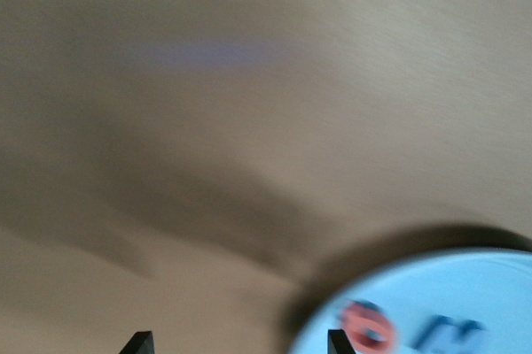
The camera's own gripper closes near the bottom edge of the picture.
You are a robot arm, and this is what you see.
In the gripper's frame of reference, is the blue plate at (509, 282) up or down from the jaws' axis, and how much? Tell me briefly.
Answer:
About 1.7 centimeters up.
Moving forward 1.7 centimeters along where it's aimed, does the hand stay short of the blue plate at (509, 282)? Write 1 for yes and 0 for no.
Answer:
1
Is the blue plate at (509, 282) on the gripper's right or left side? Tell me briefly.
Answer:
Right!
